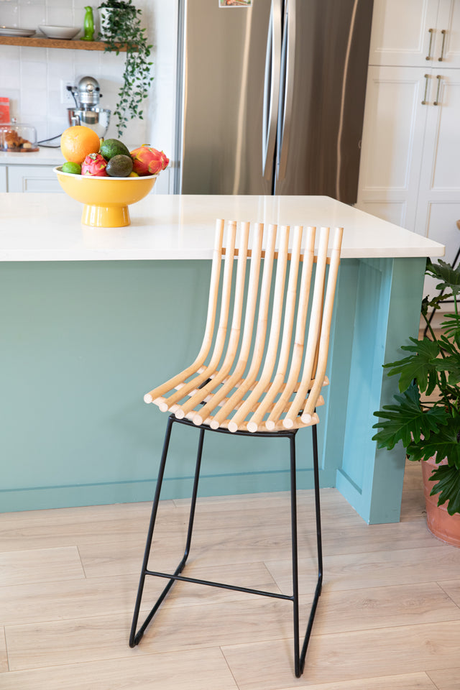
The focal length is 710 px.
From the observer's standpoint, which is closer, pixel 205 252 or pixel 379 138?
pixel 205 252

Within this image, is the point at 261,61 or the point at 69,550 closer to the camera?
the point at 69,550

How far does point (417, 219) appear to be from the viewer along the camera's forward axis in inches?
158

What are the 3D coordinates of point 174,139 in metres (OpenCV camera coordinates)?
(-0.29, -1.05, 3.62)

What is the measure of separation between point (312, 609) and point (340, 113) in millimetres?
2616

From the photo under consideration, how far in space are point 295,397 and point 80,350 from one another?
2.49ft

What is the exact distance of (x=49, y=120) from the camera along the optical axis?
409 centimetres

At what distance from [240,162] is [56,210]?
5.17 ft

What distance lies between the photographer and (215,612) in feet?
5.96

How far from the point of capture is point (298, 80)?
138 inches

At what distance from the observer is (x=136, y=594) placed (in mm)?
1841

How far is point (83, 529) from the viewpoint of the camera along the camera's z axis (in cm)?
214

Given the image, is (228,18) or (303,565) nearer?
(303,565)

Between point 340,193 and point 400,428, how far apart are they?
6.77ft

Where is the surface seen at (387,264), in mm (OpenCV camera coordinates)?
(460, -234, 2062)

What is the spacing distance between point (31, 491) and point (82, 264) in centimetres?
73

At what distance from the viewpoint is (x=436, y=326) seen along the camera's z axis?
4250 millimetres

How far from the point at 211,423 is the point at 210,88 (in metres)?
2.34

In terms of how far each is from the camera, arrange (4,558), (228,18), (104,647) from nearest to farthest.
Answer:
(104,647), (4,558), (228,18)

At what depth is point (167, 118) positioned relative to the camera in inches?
146

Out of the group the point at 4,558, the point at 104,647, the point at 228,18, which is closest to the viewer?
the point at 104,647

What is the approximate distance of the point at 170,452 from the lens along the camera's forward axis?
2.27m

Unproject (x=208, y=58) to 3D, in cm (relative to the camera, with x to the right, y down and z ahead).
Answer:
(-10, -137, 337)
